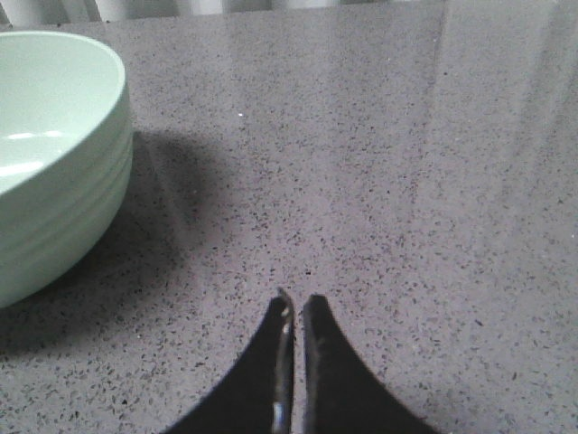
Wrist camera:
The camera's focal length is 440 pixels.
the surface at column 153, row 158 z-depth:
33.7cm
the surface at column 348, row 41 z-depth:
47.4cm
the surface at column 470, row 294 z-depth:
22.9cm
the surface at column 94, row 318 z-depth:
23.3cm
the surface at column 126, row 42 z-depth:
50.7cm
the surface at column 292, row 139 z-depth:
34.4cm
